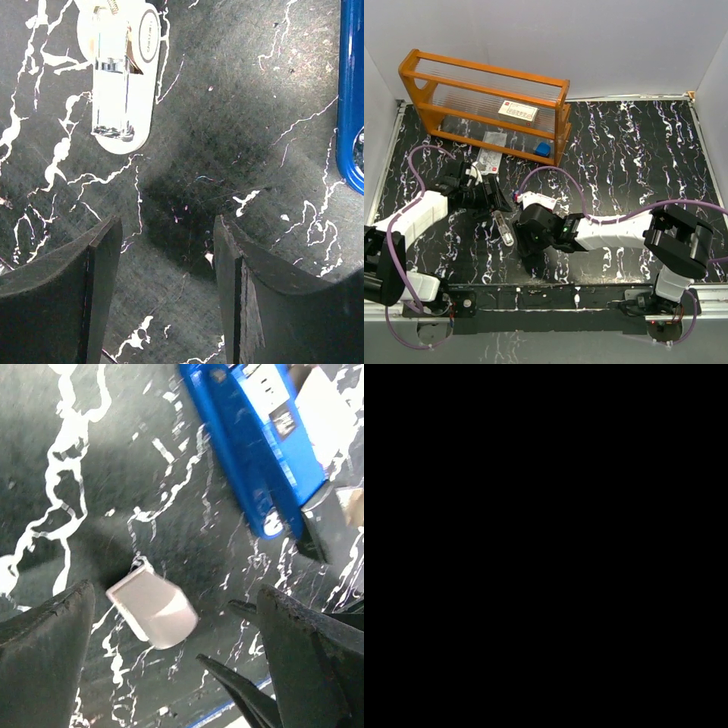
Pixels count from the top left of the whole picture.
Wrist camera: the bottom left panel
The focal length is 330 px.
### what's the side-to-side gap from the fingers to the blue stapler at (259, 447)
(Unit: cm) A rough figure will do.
4 cm to the right or so.

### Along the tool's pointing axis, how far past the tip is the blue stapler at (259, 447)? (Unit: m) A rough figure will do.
I'd say 0.06 m.

